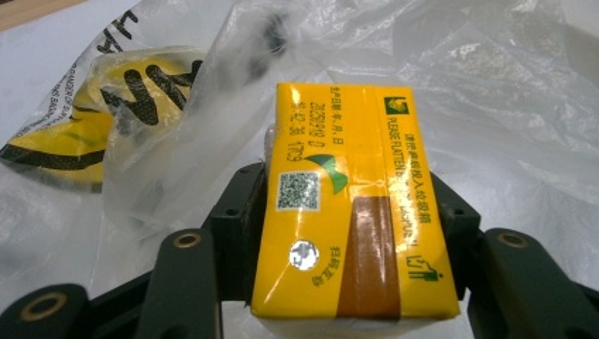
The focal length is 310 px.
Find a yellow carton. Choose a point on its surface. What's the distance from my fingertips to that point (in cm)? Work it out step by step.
Where the fingertips would meet: at (325, 189), depth ≈ 11.4 cm
Yellow carton: at (355, 262), depth ≈ 7.1 cm
Ahead = object depth - fingertip depth = 7.1 - 11.4 = -4.3 cm
Right of the fingertips ≈ 0.3 cm
Down from the fingertips ≈ 1.4 cm
Total distance = sqrt(ahead^2 + right^2 + down^2) = sqrt((-4.3)^2 + 0.3^2 + 1.4^2) = 4.5 cm
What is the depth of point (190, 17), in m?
0.15
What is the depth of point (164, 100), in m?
0.12
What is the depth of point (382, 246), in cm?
7.2
